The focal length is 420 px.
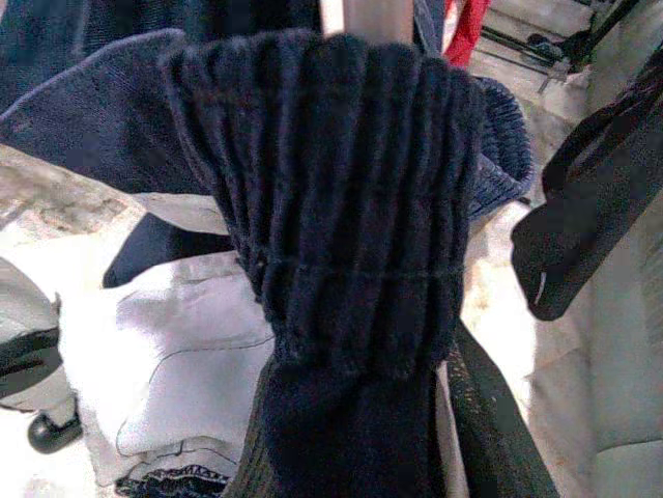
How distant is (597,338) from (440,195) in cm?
97.0

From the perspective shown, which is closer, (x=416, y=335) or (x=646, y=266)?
(x=416, y=335)

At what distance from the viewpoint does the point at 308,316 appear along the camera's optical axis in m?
0.06

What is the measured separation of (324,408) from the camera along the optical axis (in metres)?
0.06

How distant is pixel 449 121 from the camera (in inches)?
2.47

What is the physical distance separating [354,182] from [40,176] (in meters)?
1.02

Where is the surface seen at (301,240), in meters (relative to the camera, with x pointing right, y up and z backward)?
(-0.005, 0.001, -0.063)

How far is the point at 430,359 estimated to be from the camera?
6.4cm

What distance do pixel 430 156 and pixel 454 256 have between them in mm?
16

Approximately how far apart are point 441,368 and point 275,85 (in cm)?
5.0

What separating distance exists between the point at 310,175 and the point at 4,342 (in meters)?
0.37

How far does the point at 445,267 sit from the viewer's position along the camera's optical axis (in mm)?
65

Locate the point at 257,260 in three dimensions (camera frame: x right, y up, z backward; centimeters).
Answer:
(-1.2, -0.3, -6.8)

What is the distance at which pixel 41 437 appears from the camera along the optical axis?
59.1cm

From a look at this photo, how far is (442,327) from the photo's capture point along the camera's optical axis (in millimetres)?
65

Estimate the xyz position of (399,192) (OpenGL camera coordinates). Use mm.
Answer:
(10, 8, -62)

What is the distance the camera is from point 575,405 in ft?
2.69

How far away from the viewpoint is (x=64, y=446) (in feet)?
2.02

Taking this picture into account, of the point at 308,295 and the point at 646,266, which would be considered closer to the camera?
the point at 308,295

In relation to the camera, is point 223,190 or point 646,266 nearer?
point 223,190
